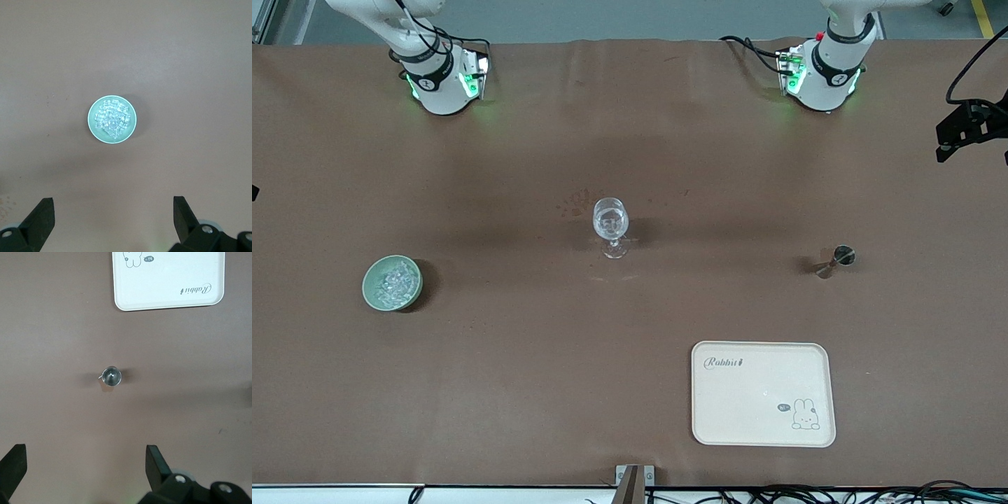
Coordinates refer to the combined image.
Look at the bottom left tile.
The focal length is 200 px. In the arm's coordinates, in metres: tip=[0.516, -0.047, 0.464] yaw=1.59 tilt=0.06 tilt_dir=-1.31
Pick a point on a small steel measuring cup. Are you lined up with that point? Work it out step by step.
Small steel measuring cup: pixel (111, 376)
Spot straight below the gripper: (103, 384)
Gap right in the picture: about 0.024 m
Gap up in the picture: about 0.034 m
Picture right, in the arm's axes = (cos(yaw), sin(yaw)) = (cos(1.59), sin(1.59)) = (-0.019, 1.000)
Picture up, in the arm's axes = (-sin(yaw), cos(yaw)) = (-1.000, -0.019)
Move = gap right * picture right + gap up * picture up = 0.024 * (-0.019, 1.000) + 0.034 * (-1.000, -0.019) = (-0.034, 0.023) m
New position = tip + move = (0.516, -0.047) + (-0.034, 0.023) = (0.482, -0.024) m
Length of the move = sqrt((-0.034)^2 + 0.023^2) = 0.041 m
Lined up (within 0.02 m)? 0.041 >= 0.02, so no
